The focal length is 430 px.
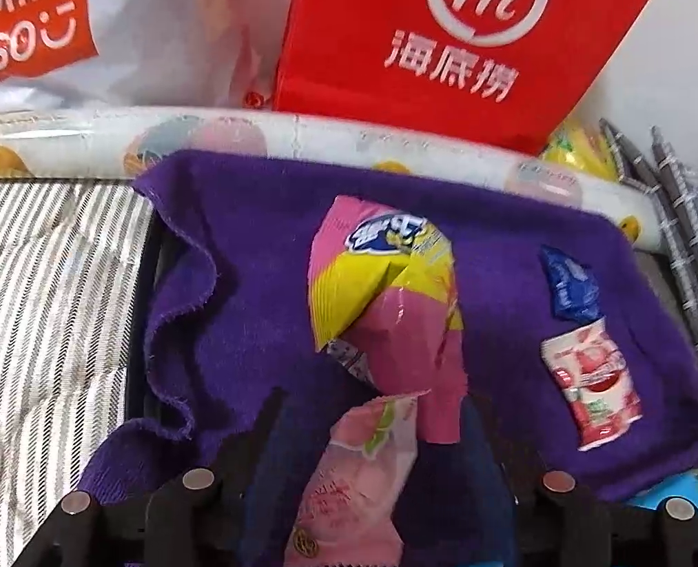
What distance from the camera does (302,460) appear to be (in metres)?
0.164

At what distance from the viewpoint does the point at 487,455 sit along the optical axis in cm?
8.4

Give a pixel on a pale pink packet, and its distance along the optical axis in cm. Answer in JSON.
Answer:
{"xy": [353, 491], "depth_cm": 12.2}

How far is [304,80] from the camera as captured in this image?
26.6 centimetres

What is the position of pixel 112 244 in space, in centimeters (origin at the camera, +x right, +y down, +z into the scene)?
(-13.2, -2.2, 20.9)

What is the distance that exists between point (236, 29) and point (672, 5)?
475mm

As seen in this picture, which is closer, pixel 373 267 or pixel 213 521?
pixel 213 521

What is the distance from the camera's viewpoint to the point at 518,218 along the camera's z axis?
0.926 feet

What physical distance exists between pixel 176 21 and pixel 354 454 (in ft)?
0.784

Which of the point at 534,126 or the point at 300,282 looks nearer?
the point at 300,282

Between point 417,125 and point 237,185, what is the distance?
0.488 feet

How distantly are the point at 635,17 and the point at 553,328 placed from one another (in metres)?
0.241

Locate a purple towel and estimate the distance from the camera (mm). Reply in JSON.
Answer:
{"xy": [247, 264], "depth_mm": 217}

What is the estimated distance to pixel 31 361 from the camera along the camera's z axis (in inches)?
6.17

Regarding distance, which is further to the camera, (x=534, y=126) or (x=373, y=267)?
(x=534, y=126)

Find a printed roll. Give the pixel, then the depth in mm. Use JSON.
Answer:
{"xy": [95, 133], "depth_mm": 199}

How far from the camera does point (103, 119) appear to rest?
0.659 ft

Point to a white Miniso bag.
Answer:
[26, 9]

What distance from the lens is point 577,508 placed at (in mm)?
61

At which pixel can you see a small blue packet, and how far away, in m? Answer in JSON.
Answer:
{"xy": [570, 284], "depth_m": 0.262}

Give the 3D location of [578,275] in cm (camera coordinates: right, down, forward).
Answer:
(16.4, -0.6, 27.3)

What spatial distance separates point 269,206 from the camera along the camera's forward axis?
0.232m
